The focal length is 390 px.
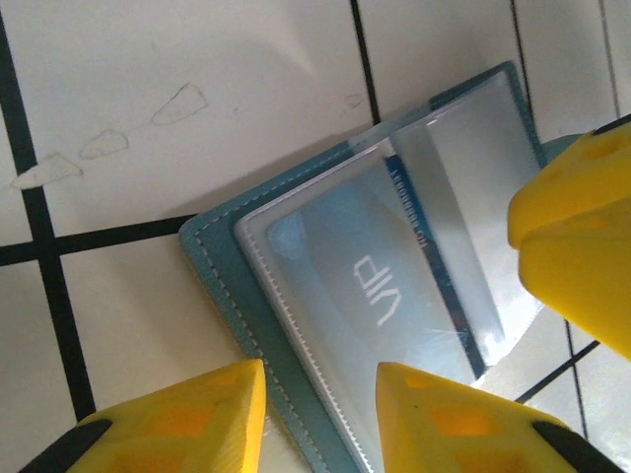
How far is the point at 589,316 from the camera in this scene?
8.0 centimetres

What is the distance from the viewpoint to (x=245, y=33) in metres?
0.108

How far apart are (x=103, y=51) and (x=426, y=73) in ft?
0.360

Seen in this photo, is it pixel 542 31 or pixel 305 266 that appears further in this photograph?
pixel 542 31

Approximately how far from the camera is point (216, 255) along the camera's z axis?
0.097 meters

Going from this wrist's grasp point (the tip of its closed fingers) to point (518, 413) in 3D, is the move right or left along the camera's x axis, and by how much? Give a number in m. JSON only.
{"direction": "right", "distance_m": 0.034}

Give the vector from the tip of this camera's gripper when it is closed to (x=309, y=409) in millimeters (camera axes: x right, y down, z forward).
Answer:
(-3, 12, 12)

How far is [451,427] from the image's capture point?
0.236 ft

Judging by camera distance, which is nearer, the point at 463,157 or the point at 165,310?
the point at 165,310

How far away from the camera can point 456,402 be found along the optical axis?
7.1 centimetres

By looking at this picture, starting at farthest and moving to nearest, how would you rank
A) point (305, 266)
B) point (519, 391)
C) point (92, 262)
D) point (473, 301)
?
point (519, 391) → point (473, 301) → point (305, 266) → point (92, 262)

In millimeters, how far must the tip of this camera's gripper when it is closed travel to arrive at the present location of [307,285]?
25

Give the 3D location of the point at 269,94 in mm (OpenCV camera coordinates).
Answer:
(-13, -41, 111)

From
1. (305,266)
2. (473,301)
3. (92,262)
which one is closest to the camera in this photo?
(92,262)

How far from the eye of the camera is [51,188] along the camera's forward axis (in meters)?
0.082

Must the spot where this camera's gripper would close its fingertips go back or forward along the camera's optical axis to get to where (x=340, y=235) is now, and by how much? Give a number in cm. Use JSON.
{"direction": "forward", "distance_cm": 1.8}

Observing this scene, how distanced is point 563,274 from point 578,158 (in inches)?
1.62

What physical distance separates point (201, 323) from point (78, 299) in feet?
0.091

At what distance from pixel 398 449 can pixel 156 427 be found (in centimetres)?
4.5

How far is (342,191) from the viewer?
0.114 meters

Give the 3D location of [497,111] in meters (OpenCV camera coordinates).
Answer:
(0.073, -0.050, 0.154)

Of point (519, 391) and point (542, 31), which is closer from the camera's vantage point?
point (519, 391)

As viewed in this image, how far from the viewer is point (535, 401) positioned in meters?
0.173

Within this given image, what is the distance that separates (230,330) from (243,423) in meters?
0.034

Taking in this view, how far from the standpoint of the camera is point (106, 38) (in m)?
0.090

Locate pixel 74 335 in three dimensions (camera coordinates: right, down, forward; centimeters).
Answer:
(-5.1, 2.1, 8.3)
